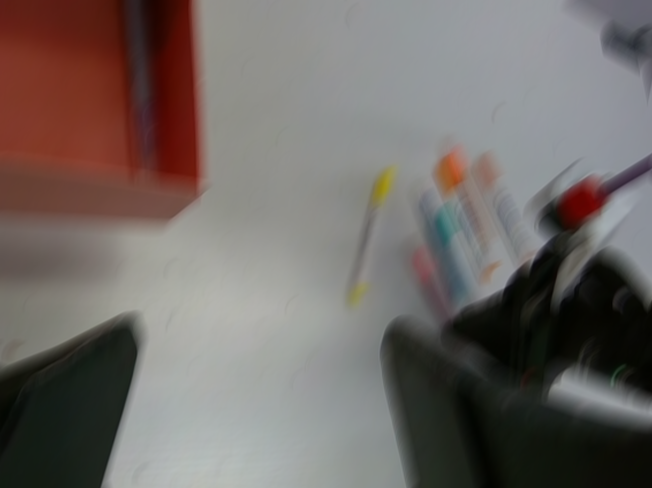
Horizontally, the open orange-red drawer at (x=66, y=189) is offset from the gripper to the left.
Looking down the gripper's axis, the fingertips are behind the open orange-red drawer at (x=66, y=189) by 5.3 centimeters.
